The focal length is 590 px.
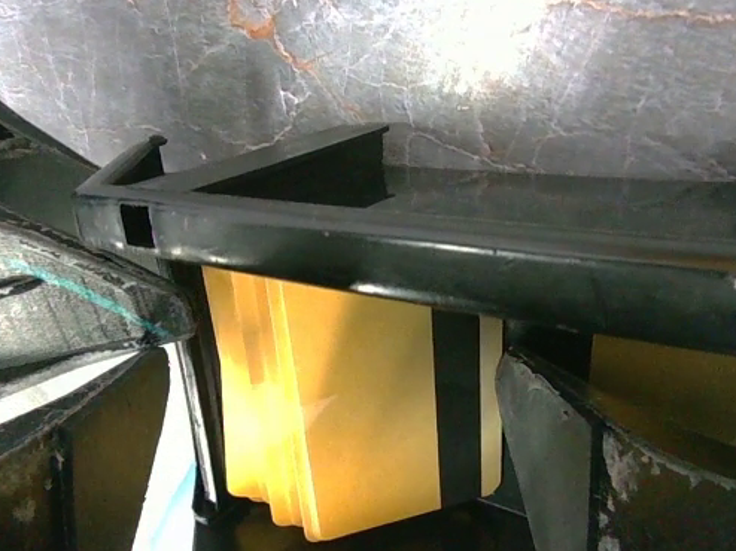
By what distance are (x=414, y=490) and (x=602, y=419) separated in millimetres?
68

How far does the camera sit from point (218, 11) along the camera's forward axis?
0.16 meters

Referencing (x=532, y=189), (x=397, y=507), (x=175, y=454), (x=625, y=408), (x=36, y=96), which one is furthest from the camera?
(x=175, y=454)

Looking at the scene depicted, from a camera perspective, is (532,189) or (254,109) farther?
(254,109)

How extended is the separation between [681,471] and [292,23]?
0.441 feet

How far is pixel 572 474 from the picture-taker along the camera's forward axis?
0.341 ft

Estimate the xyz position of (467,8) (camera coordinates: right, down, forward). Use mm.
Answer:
(22, -59, 132)

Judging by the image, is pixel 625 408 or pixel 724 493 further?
pixel 625 408

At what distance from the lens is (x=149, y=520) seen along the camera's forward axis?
0.955ft

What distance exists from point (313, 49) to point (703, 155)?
0.310 feet

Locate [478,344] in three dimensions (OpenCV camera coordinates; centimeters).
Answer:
(2.6, 1.6, 13.9)

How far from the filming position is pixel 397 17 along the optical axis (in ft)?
0.46

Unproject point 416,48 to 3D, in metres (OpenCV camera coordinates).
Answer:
(0.011, -0.054, 0.140)

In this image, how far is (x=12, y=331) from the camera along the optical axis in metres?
0.13

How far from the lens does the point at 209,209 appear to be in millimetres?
101

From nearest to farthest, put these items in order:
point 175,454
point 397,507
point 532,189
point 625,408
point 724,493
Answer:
point 724,493
point 625,408
point 532,189
point 397,507
point 175,454

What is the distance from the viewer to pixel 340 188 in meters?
0.14

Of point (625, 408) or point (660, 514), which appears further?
point (625, 408)

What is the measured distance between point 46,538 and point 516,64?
12.7 cm

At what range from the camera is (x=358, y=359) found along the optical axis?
134mm

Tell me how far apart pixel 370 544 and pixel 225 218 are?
3.88 inches

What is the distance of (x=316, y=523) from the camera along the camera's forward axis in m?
0.15

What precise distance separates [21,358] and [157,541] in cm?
20.3
